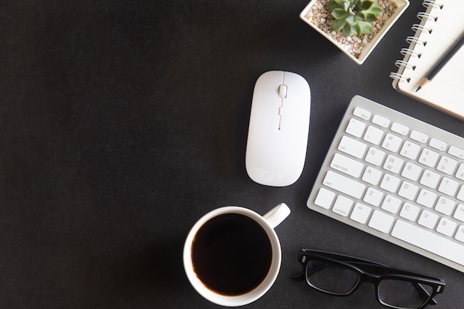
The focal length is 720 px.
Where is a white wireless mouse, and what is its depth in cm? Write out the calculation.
Location: (278, 129)
Edges: (272, 185), (284, 72)
Apparent size = √((284 - 272)² + (185 - 72)²) = 114 px
Actual size ≈ 10.7 cm
Distance = focal length · actual size / apparent size = 720 · 10.7 / 114 = 67.6 cm
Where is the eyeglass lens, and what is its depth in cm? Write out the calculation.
Location: (331, 277)
Edges: (306, 270), (357, 284)
Apparent size = √((357 - 306)² + (284 - 270)²) = 53 px
Actual size ≈ 5.2 cm
Distance = focal length · actual size / apparent size = 720 · 5.2 / 53 = 70.6 cm
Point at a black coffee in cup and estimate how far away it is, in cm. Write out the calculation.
Location: (231, 254)
Edges: (228, 295), (234, 213)
Apparent size = √((234 - 228)² + (295 - 213)²) = 82 px
Actual size ≈ 7.7 cm
Distance = focal length · actual size / apparent size = 720 · 7.7 / 82 = 67.6 cm
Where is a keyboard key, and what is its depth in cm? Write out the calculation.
Location: (344, 184)
Edges: (325, 177), (363, 192)
Apparent size = √((363 - 325)² + (192 - 177)²) = 41 px
Actual size ≈ 4.0 cm
Distance = focal length · actual size / apparent size = 720 · 4.0 / 41 = 70.2 cm
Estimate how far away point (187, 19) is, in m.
0.710
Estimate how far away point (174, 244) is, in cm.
70.5
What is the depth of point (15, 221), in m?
0.708
